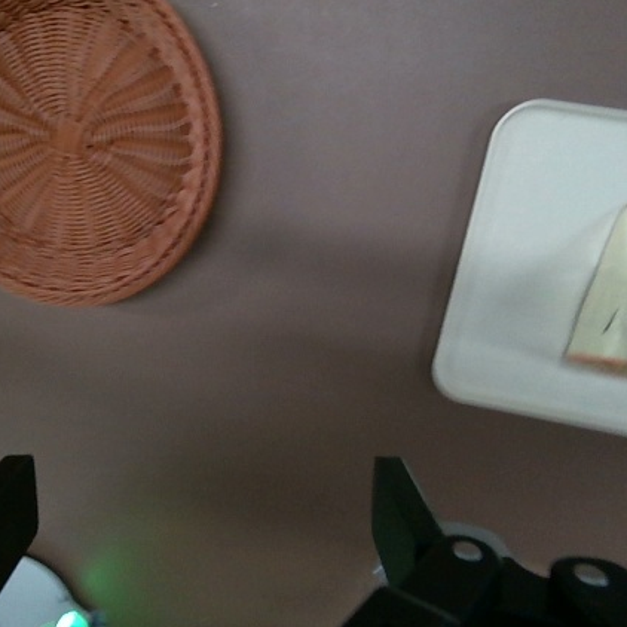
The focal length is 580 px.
| Image-frame vertical shift to point the fingers at the tray seen at (531, 259) | Up. |
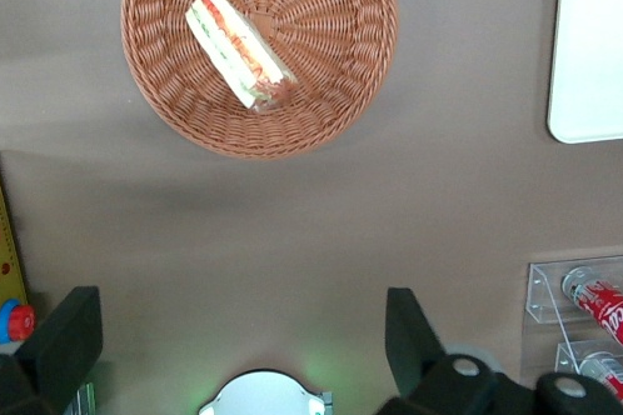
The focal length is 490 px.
| Image-frame vertical shift to point the fingers at the sandwich seen at (239, 49) | Up. |
